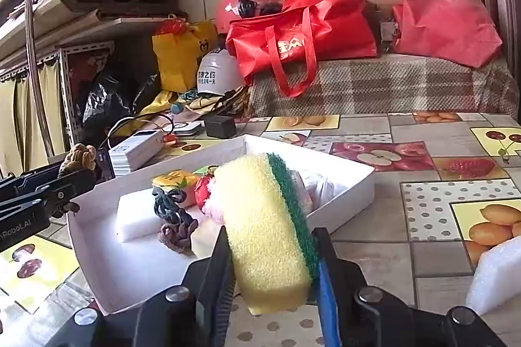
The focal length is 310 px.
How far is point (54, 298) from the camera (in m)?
0.223
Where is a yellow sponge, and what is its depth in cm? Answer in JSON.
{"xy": [273, 276], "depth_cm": 9.5}
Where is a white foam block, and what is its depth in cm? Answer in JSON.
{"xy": [520, 260], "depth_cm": 15.2}
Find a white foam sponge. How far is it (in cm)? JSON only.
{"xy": [136, 219], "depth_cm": 31.5}
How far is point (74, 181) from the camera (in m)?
0.206
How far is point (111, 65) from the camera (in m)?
1.129
